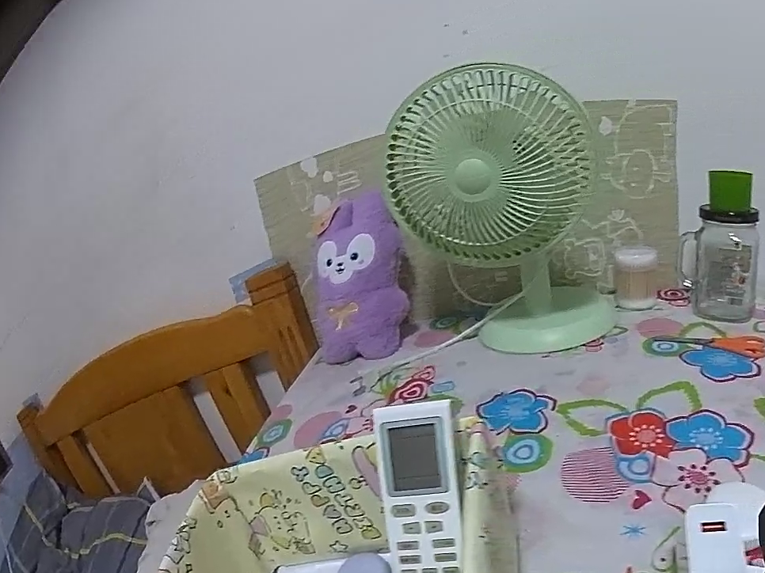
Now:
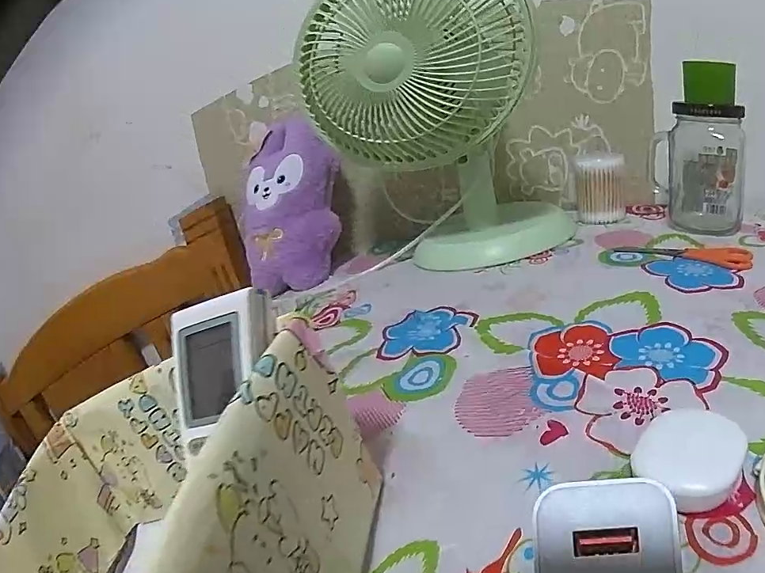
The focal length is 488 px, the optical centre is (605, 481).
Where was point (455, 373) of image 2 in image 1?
[553, 451]
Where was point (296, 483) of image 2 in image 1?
[499, 539]
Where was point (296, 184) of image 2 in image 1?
[369, 262]
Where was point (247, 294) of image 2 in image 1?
[449, 405]
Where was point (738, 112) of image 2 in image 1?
[754, 218]
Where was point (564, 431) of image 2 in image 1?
[648, 498]
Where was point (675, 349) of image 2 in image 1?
[716, 433]
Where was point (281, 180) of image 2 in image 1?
[354, 257]
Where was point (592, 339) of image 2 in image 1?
[653, 425]
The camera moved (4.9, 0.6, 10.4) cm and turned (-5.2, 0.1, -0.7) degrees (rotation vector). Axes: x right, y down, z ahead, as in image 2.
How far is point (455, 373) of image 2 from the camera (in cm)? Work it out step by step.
Match in image 1: (553, 451)
Lens distortion: too large to triangulate
Depth ≈ 28.3 cm
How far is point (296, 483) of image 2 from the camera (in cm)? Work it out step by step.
Match in image 1: (499, 539)
Lens distortion: too large to triangulate
Depth ≈ 13.7 cm
